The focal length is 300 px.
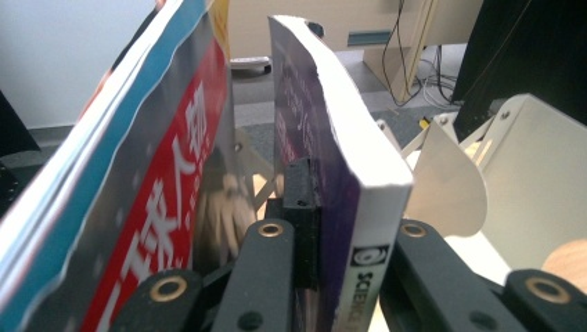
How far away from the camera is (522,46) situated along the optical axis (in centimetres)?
121.9

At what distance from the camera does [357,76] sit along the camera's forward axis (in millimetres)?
1934

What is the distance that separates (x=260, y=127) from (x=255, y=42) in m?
0.411

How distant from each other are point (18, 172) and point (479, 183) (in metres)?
1.726

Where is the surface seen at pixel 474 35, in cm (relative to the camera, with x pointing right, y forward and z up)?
(79.3, 131.3, 57.6)

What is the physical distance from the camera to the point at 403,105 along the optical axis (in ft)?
5.601

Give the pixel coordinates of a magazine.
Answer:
(148, 187)

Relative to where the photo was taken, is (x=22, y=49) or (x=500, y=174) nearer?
(x=500, y=174)

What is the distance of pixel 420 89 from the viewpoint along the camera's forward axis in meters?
1.814

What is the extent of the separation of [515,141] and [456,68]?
1825 mm

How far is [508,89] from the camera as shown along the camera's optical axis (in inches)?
53.73

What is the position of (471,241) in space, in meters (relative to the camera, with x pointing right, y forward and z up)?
(0.215, 0.363, -0.092)

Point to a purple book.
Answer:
(332, 172)

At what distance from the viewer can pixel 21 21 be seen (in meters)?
1.132

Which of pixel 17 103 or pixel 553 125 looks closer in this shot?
pixel 553 125

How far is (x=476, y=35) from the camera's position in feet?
4.278

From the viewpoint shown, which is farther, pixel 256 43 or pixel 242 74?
pixel 242 74

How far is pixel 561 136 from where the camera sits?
0.268 metres

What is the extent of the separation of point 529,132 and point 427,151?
100mm
